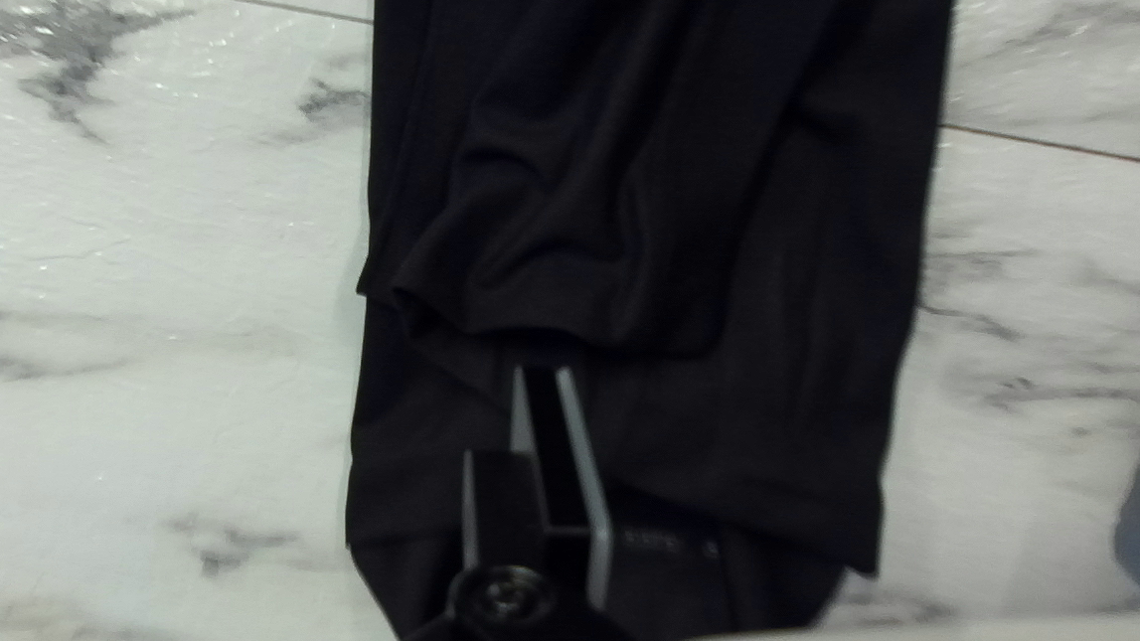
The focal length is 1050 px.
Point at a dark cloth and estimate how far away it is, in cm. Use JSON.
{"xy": [662, 10], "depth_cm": 30.6}
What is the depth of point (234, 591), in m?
0.407
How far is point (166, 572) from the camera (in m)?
0.405
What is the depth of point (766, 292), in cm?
34.6
